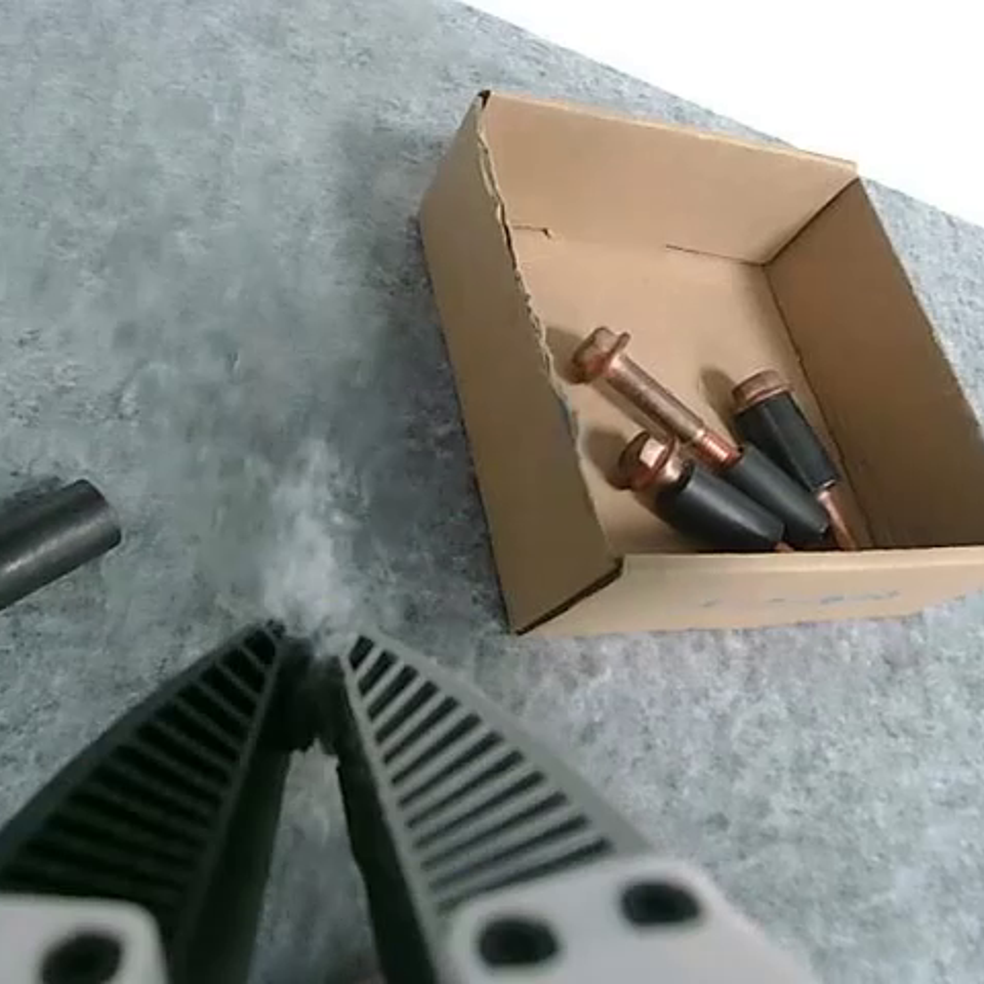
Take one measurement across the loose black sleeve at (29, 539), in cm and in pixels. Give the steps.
Actual size ≈ 1.7 cm
Endpoints: (14, 511), (52, 580)
Apparent size = √((52 - 14)² + (580 - 511)²) = 79 px
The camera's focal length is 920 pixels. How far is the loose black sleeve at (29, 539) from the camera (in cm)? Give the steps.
Depth = focal length · actual size / apparent size = 920 · 1.7 / 79 = 19.8 cm
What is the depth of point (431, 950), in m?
0.073
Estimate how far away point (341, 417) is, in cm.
26.4
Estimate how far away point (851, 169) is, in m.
0.319
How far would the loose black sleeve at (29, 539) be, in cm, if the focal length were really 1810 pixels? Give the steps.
Depth = focal length · actual size / apparent size = 1810 · 1.7 / 79 = 38.9 cm
